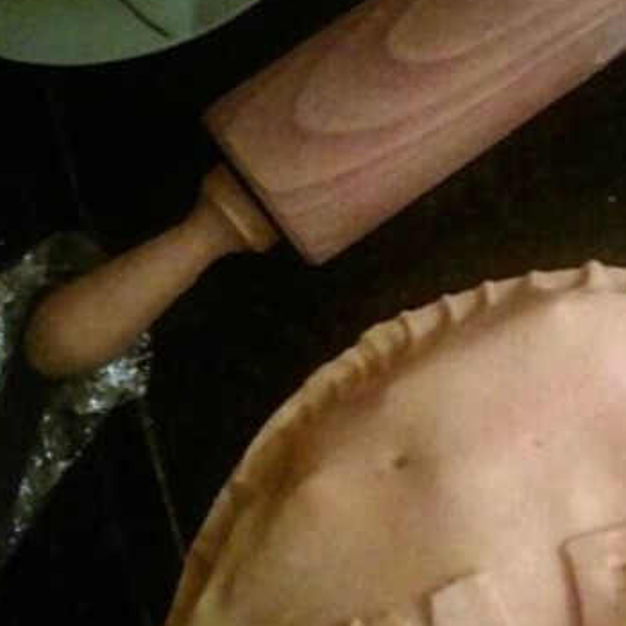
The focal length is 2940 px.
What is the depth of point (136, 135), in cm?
92.9
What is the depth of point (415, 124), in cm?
86.5
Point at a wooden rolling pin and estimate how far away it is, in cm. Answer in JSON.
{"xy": [419, 90], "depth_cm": 86.2}
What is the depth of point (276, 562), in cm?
80.4
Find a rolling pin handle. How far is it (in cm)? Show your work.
Position in the image: (142, 281)
Edge pixels: (31, 363), (253, 201)
Span in the image = √((253 - 31)² + (363 - 201)²) = 275 px
Real span ≈ 8.1 cm
Depth = focal length · real span / span in the image = 2940 · 8.1 / 275 = 86.6 cm
